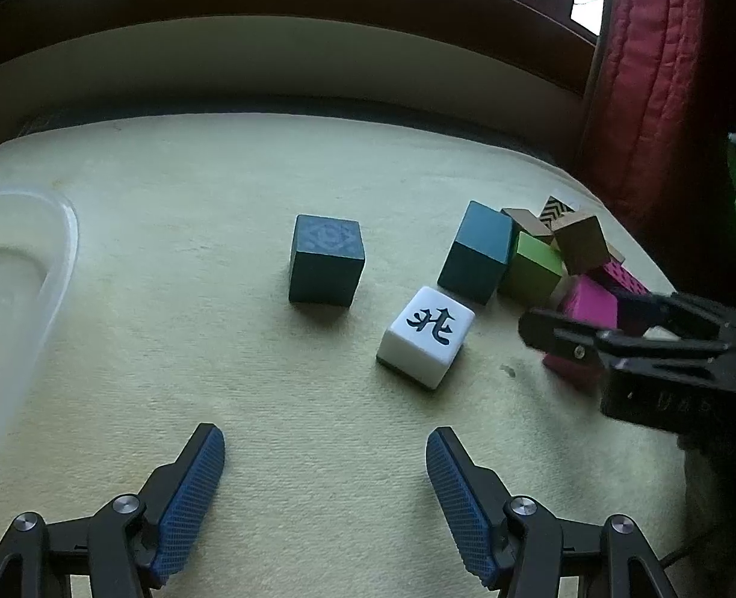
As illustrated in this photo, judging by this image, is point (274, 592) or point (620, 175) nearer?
point (274, 592)

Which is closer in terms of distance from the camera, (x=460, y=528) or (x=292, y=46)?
(x=460, y=528)

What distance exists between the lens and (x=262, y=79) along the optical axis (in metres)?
0.42

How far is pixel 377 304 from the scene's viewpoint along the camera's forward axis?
0.18 meters

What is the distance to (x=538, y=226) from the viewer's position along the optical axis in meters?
0.23

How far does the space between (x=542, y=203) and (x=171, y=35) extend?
1.591 ft

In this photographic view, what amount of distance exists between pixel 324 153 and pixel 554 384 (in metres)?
0.25

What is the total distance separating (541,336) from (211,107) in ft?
1.30

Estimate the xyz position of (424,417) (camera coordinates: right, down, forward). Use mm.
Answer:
(23, 46, 140)

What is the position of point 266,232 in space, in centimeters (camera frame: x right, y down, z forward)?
(-5.8, -3.9, 20.8)

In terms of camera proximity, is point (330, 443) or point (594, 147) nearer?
point (330, 443)

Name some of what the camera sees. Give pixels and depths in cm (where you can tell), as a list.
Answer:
- red quilted fabric (649, 77)
- teal cube (327, 260): 15.3 cm
- pale yellow cloth (312, 528): 10.0 cm
- black character (426, 335): 14.2 cm

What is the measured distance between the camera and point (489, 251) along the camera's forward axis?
0.590 feet

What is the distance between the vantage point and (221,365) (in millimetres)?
138

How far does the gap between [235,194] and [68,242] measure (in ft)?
0.38

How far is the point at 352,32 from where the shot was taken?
0.41 meters

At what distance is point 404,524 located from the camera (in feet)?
0.35

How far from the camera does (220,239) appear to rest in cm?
19.5
